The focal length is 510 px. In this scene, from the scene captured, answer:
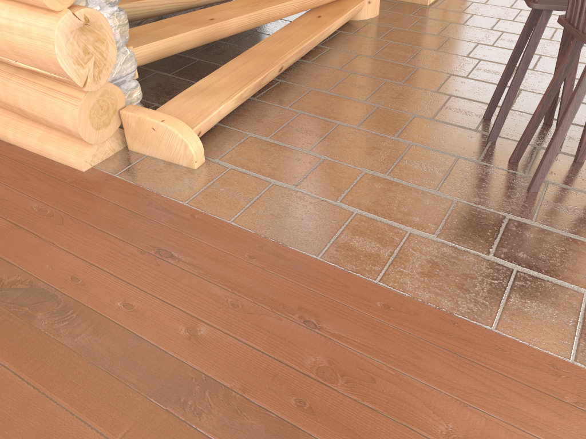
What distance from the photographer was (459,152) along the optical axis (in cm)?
315

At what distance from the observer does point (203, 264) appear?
7.76ft

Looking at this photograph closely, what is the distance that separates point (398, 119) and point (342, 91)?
56cm

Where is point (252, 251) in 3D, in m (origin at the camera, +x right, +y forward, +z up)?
(-0.20, 2.44, -0.15)

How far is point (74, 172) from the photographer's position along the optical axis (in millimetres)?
2954

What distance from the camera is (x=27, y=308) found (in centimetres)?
215

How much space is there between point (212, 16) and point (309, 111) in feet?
3.52

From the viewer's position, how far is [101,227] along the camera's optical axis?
2.57m

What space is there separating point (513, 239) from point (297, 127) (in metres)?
1.55

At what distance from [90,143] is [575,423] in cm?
273

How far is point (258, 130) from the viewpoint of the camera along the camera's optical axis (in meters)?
3.36

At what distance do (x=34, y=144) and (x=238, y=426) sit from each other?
2256mm

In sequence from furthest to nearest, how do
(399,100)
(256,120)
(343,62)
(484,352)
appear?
1. (343,62)
2. (399,100)
3. (256,120)
4. (484,352)

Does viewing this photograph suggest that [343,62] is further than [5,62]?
Yes

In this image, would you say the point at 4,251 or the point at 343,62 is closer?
the point at 4,251

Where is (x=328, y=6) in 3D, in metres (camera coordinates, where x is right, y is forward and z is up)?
(0.34, 4.84, 2.04)

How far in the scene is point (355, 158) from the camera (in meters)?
3.10

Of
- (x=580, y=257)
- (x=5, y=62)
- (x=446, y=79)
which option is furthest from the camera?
(x=446, y=79)

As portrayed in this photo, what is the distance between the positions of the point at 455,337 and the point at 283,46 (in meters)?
2.80

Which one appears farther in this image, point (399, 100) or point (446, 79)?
point (446, 79)

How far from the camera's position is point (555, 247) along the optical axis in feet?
8.12

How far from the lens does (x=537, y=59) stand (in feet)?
14.3

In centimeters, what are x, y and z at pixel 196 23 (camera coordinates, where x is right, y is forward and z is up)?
(-69, 364, 141)
